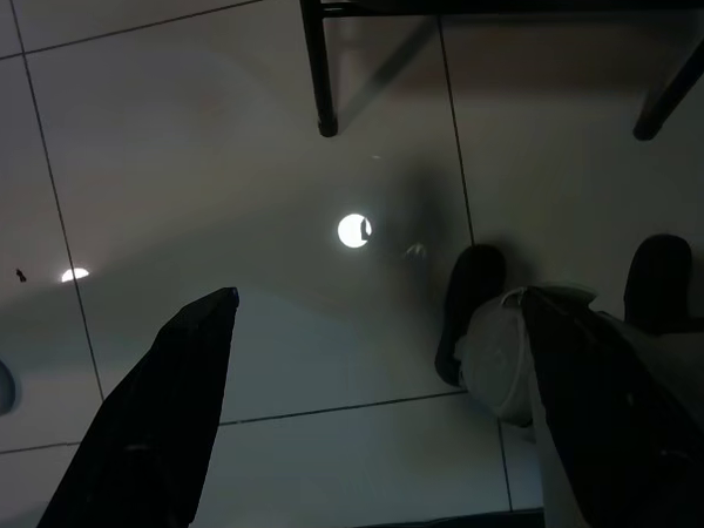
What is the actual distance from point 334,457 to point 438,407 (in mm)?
166

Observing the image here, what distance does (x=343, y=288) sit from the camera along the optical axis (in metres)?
0.661

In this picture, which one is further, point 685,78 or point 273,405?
point 273,405

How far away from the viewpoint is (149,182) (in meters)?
0.661

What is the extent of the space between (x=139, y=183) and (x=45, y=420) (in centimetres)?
38.6

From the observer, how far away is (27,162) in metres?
0.666

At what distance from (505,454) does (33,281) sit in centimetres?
72.4

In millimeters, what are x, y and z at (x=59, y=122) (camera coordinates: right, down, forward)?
(-407, -197, 657)

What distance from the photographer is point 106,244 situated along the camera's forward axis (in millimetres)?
677

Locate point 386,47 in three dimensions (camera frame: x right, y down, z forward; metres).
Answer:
(0.045, -0.280, 0.612)

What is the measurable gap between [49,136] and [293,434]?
0.544m

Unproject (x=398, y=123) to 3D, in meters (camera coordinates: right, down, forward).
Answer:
(0.061, -0.184, 0.625)

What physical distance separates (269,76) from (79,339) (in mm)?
466

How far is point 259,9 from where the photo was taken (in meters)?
0.617

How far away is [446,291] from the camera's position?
2.132 feet

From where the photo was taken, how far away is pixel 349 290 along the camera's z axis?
0.661 m

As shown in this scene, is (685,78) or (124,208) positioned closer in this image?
(685,78)

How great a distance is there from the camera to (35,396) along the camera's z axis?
70.8 cm

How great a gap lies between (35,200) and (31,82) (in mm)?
162

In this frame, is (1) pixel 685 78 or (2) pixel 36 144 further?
(2) pixel 36 144

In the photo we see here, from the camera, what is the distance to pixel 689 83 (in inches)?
20.73
